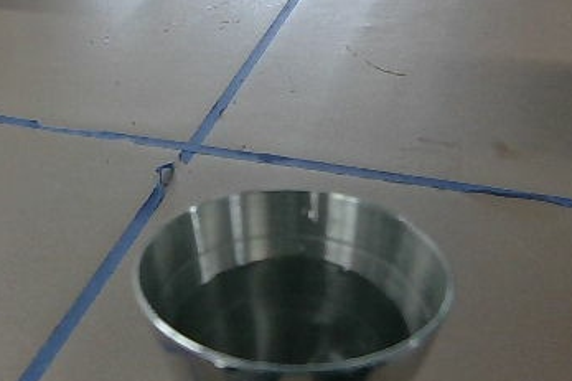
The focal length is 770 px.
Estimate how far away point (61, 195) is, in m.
0.522
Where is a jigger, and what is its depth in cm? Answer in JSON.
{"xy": [295, 307], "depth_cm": 17.6}
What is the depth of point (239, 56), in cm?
70.0
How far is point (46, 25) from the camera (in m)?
0.783
